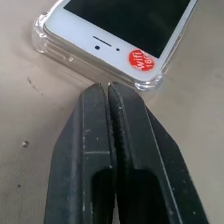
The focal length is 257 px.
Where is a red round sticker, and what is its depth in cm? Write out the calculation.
Location: (140, 60)
Endpoints: (129, 52), (151, 69)
Span in pixels = √((151 − 129)² + (69 − 52)²) = 28 px
Actual span ≈ 1.1 cm
Distance = focal length × actual span / span in pixels = 257 × 1.1 / 28 = 10.1 cm
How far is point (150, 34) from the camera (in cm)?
11.5
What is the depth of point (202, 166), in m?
0.096
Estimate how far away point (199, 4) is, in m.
0.154
